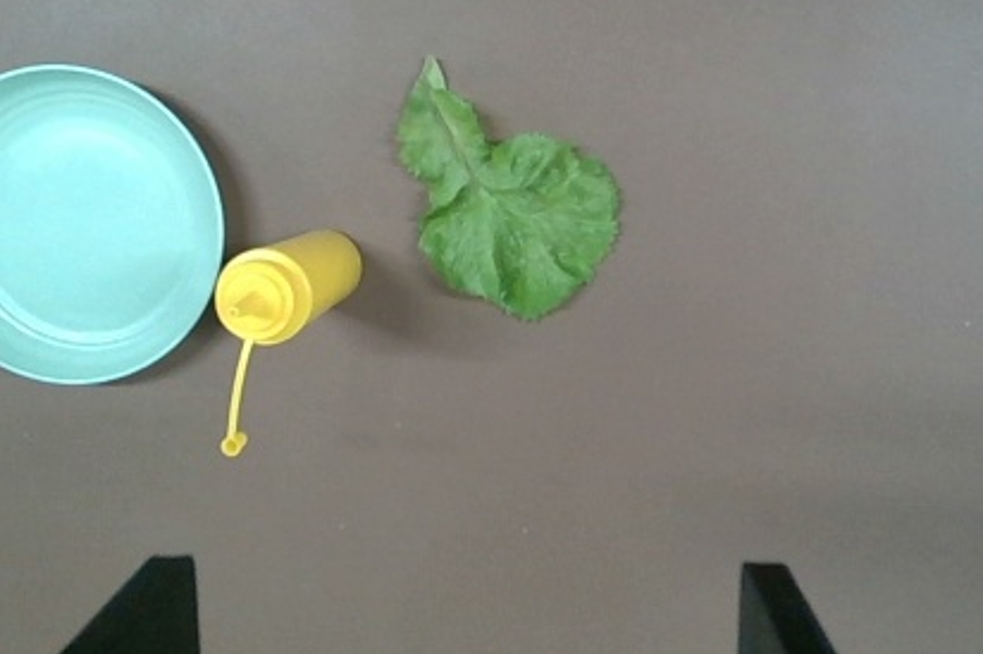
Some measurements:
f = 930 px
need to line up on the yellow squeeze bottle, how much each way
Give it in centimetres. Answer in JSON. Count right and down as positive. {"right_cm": -10.7, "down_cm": -0.9}
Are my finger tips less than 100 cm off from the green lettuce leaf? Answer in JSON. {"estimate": true}
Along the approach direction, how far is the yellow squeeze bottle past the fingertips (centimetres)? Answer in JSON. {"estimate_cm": 28.1}
